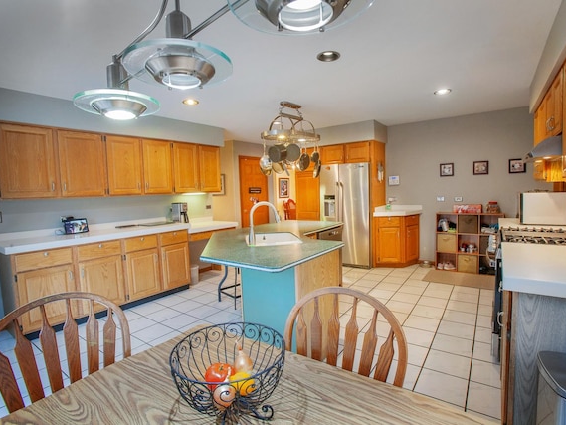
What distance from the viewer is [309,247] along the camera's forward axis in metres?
2.36

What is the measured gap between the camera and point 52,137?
127 inches

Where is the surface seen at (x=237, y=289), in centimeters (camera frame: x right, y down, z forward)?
(-60, 102, 417)

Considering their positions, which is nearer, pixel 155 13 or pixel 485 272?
pixel 155 13

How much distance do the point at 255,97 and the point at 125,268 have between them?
238cm

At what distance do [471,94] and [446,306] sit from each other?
7.74ft

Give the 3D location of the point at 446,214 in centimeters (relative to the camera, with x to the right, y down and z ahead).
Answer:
(249, 3, 472)

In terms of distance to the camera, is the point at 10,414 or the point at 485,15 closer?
the point at 10,414

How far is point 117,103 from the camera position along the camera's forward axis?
1.21m

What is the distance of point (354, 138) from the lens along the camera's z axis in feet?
15.9

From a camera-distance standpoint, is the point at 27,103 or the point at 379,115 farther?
the point at 379,115

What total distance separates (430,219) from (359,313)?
256 centimetres

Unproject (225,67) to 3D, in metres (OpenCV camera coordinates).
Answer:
(-0.19, -0.47, 1.03)

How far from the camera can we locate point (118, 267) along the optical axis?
3.50m

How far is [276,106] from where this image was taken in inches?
147

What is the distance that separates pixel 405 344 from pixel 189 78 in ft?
3.70

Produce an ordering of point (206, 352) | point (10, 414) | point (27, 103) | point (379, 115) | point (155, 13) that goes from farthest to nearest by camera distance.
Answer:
point (379, 115) → point (27, 103) → point (155, 13) → point (206, 352) → point (10, 414)

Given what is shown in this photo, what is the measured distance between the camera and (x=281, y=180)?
24.2 ft

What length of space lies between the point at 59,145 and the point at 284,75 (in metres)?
2.43

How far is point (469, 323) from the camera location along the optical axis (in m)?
2.85

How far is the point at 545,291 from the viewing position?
1148 millimetres

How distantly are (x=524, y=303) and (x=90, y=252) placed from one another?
3.58m

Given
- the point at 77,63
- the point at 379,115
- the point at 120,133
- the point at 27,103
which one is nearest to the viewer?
the point at 77,63
